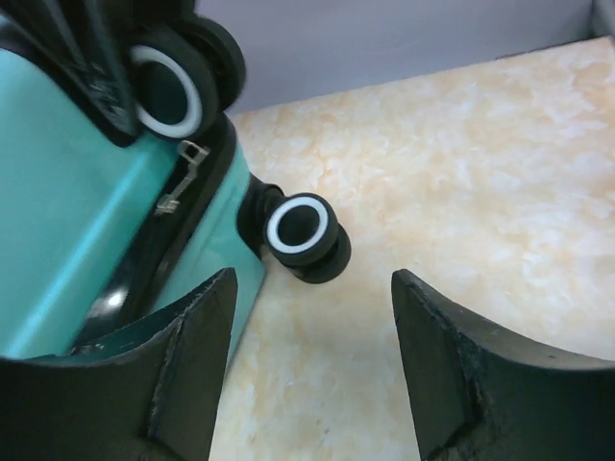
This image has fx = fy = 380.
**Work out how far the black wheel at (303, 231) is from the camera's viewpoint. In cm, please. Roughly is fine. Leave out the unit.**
26

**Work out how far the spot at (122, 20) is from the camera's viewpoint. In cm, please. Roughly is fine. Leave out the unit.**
16

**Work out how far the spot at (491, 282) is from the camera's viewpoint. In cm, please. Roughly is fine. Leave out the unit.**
24

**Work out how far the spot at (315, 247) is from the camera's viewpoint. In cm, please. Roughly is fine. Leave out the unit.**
25

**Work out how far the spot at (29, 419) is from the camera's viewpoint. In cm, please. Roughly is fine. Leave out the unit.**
5

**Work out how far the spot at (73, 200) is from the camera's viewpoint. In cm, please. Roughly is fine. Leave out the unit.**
17

